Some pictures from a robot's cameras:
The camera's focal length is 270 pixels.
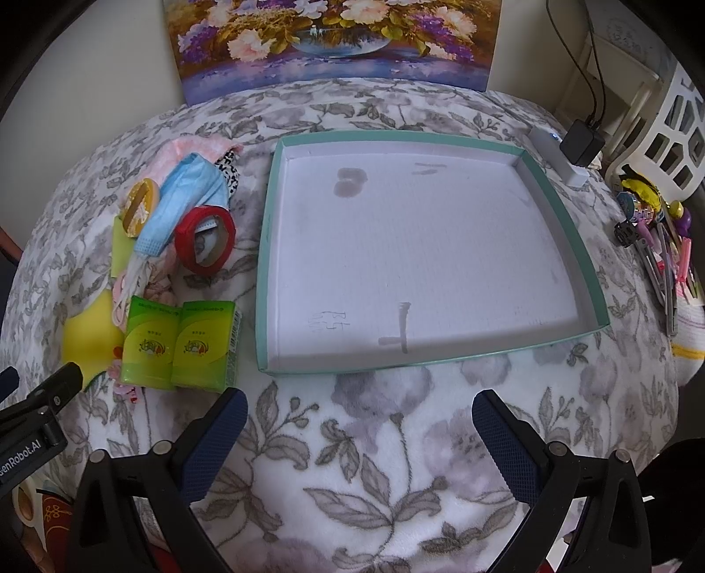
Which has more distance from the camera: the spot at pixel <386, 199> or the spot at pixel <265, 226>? the spot at pixel <386, 199>
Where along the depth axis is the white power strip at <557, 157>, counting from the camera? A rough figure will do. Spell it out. ten inches
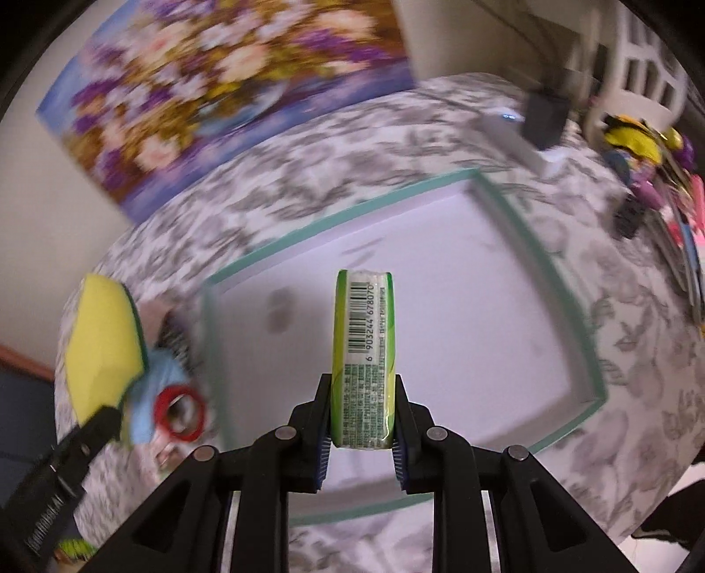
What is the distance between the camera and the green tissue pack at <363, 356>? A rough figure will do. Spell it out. three inches
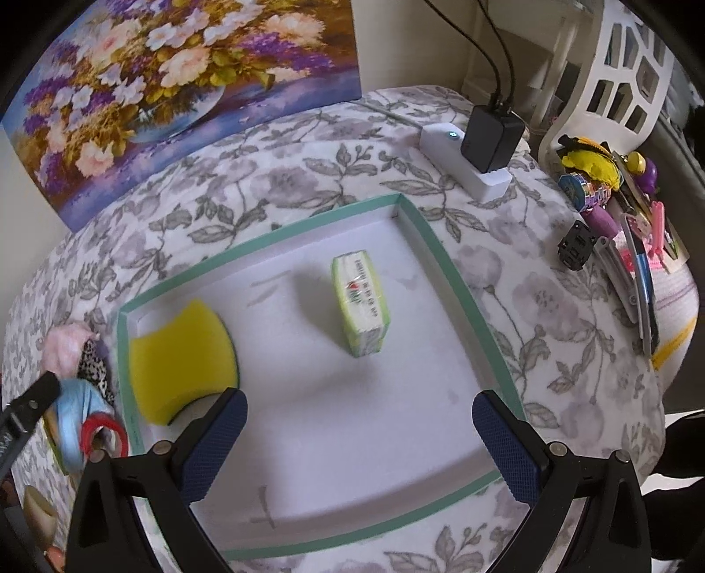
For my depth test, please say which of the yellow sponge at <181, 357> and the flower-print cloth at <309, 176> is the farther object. the flower-print cloth
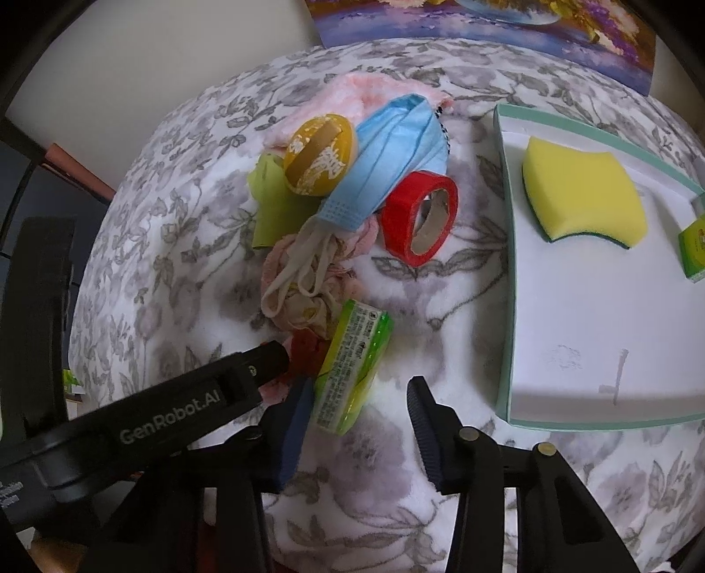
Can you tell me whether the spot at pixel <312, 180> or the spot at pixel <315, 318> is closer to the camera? the spot at pixel <312, 180>
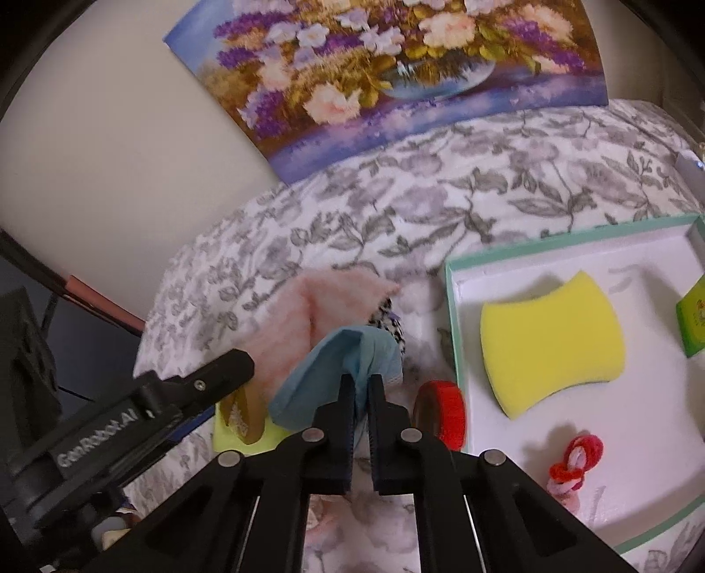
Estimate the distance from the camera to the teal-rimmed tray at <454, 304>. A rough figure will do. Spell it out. seven inches
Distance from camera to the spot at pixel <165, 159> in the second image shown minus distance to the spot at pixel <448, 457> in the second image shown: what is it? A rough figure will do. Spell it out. ten inches
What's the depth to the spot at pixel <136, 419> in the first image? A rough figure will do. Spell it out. six inches
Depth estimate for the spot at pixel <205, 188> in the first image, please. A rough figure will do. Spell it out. seven inches
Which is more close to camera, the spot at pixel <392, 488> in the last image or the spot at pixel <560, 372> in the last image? the spot at pixel <392, 488> in the last image
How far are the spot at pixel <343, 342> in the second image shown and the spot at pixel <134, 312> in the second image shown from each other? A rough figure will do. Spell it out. four inches
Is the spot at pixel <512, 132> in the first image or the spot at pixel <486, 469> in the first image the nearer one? the spot at pixel <486, 469> in the first image
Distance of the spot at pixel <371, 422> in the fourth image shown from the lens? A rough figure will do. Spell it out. six inches
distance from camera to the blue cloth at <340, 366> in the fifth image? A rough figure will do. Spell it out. five inches
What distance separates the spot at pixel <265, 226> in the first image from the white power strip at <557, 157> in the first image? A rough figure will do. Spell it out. sixteen inches
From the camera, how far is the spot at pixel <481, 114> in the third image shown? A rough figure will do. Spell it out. seven inches
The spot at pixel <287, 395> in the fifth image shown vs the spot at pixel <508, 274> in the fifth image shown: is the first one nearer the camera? yes
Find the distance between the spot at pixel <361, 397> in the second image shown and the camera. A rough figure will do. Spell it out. three inches
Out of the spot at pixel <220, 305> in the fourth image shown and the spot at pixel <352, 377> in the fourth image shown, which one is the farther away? the spot at pixel <220, 305> in the fourth image shown
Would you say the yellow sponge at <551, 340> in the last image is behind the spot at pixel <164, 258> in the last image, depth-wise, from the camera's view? no
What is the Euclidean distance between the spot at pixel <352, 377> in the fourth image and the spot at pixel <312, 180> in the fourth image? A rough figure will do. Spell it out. four inches
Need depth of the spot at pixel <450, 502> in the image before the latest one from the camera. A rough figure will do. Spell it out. five inches
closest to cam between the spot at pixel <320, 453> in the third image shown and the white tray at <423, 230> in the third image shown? the spot at pixel <320, 453> in the third image shown
